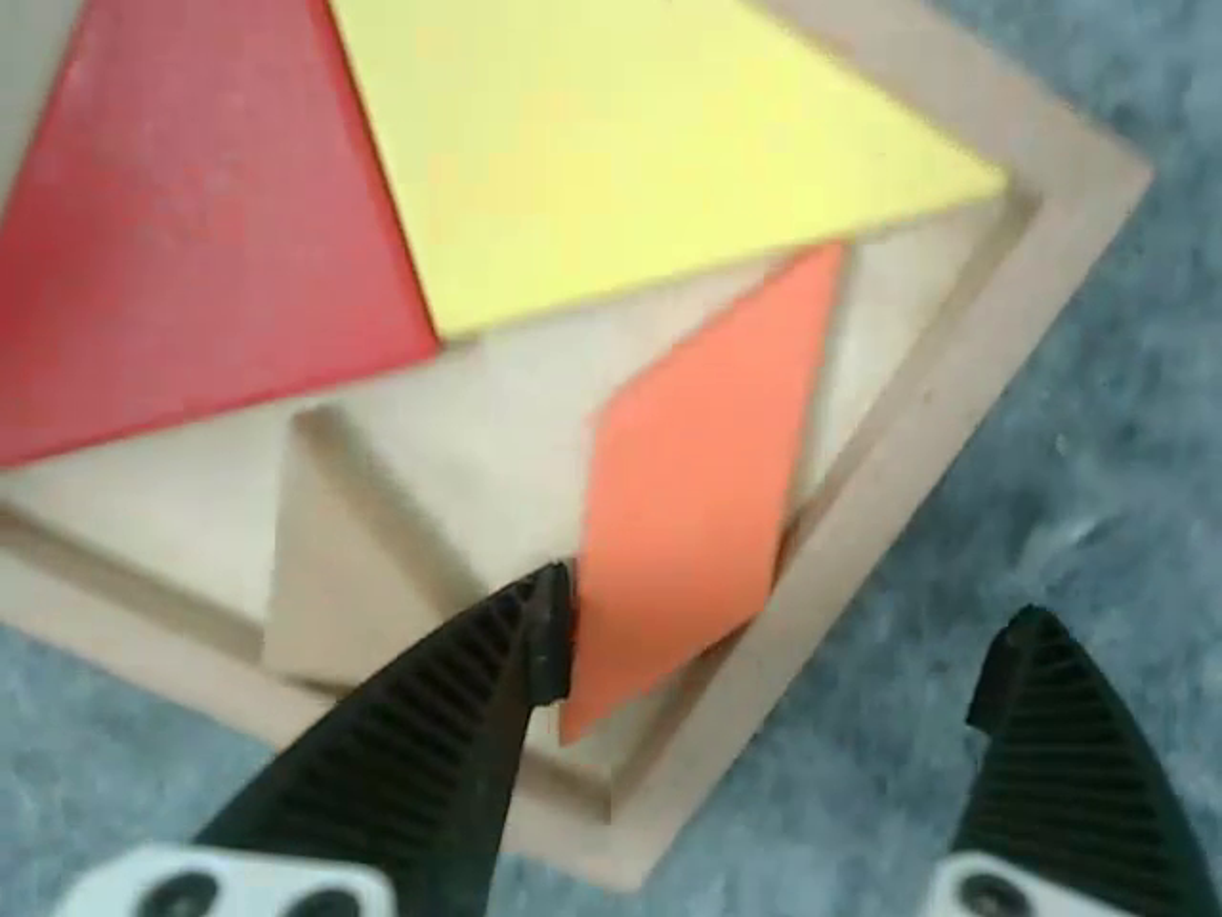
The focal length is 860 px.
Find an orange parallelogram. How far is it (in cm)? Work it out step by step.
Position in the image: (697, 488)
Edges: (588, 467), (789, 512)
Span in the image = √((789 - 588)² + (512 - 467)²) = 206 px
Real span ≈ 2.7 cm
Depth = focal length × real span / span in the image = 860 × 2.7 / 206 = 11.3 cm
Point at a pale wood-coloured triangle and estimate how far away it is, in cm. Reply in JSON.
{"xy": [352, 574], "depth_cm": 11.6}
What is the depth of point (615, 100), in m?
0.095
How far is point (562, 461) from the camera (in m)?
0.115
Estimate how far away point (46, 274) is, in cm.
9.8
